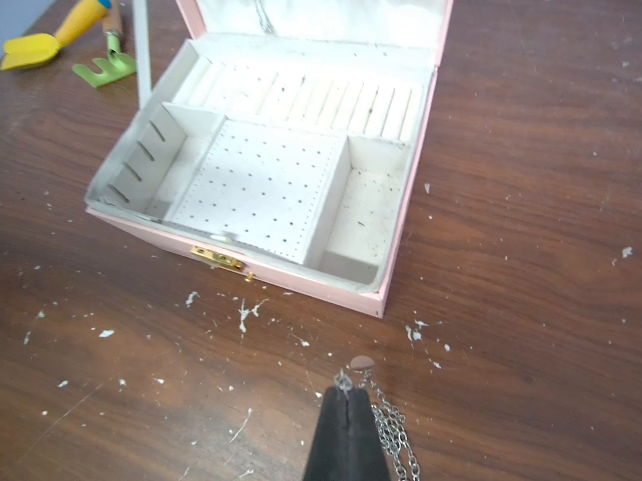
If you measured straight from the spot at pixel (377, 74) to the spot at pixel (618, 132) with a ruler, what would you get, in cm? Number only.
25.4
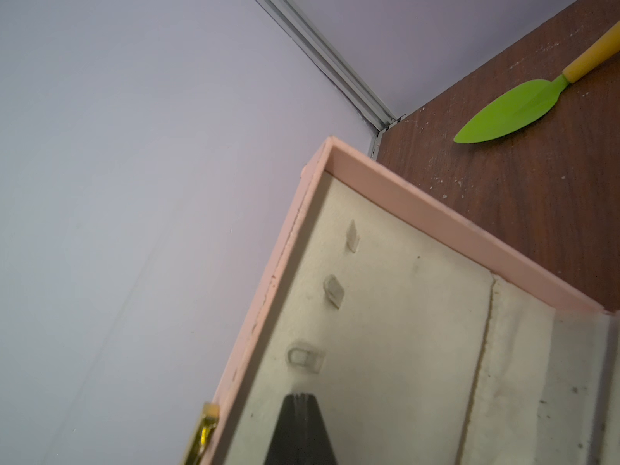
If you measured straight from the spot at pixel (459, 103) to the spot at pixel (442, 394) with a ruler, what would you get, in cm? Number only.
42.6
